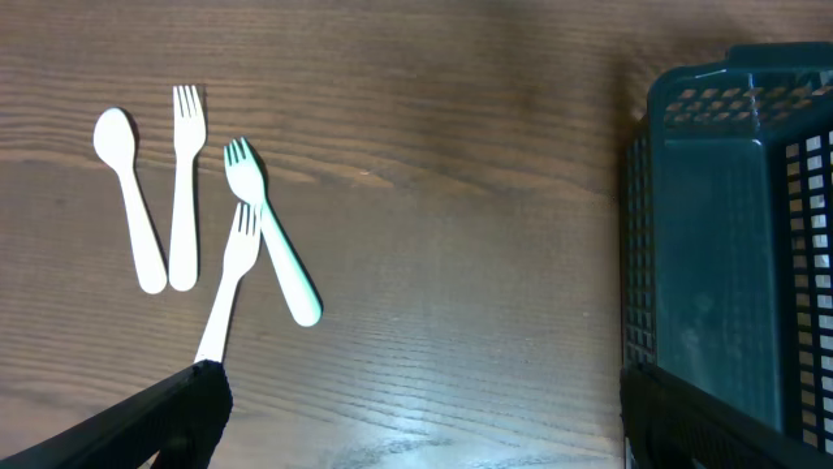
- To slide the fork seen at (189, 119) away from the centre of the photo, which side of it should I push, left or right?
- Right.
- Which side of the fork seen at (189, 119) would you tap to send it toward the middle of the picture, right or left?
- Left.
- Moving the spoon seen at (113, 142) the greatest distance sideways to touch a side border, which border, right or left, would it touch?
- Right.
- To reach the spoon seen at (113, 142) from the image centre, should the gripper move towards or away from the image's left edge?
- Towards.
